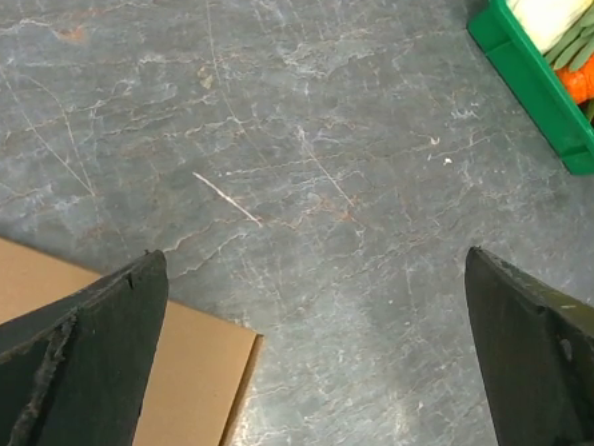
[INFO] the box seen at <204, 359> left/right from fingers (inches; use signs: + is right): -3
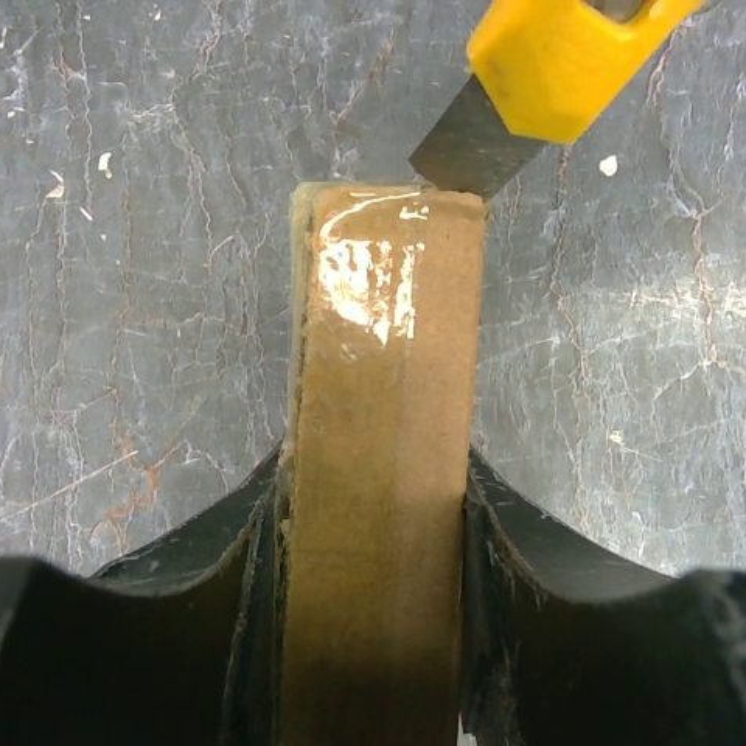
[INFO] the yellow utility knife left/right from fingers (inches; positive means right): +1
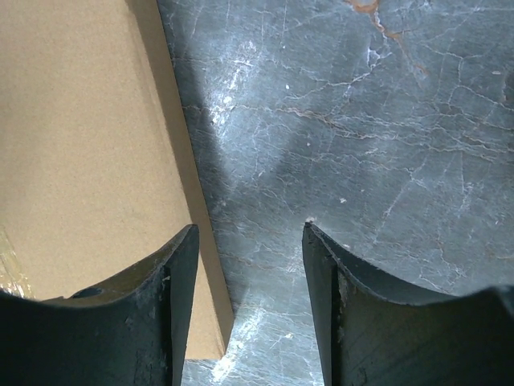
[INFO] the box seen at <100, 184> left/right from fingers (inches; count right as positive): -3
